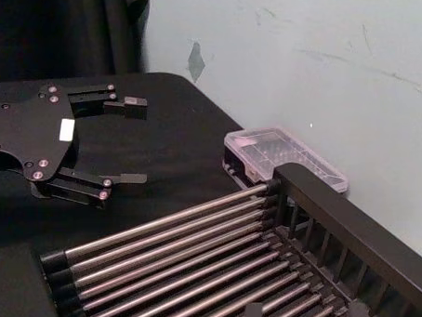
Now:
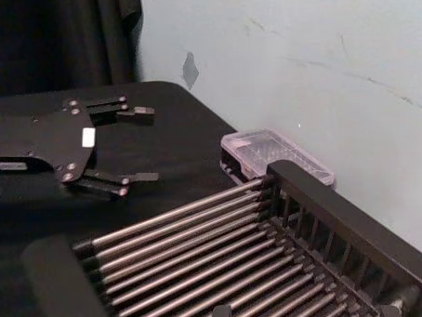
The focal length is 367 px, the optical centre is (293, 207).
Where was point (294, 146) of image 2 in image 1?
[304, 147]
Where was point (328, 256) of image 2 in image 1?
[339, 274]
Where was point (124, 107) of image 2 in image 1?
[112, 96]
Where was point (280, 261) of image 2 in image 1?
[284, 278]
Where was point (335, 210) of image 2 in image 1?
[350, 224]
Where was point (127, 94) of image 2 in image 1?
[128, 85]
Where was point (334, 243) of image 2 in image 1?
[347, 260]
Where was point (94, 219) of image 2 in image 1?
[79, 221]
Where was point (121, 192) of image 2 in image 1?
[101, 196]
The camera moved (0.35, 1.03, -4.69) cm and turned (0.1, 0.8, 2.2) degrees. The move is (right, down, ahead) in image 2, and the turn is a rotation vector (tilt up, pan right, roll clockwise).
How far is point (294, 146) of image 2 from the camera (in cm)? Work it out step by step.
Same point in image 1: (304, 147)
Lens distortion: small
With the camera's turn undone = (304, 147) rotated by (-0.1, -0.8, -2.2) degrees = (297, 147)
Disparity in x = 297 - 294 = 3 px, too small to triangulate
Estimated depth ≈ 53.3 cm
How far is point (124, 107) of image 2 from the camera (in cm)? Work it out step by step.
Same point in image 1: (112, 96)
Lens distortion: small
With the camera's turn undone = (112, 96) rotated by (-0.1, -0.8, -2.2) degrees = (102, 103)
Disparity in x = 102 - 124 = -22 px
Pixels from centre = 102 - 293 = -191 px
Depth = (focal length × move right - pixels from centre × move ahead) / disparity = (367 × 0.35 - (-191) × (-4.69)) / (-22) = (128.45 - 895.79) / (-22) = -767.34 / (-22) = 34.9 cm
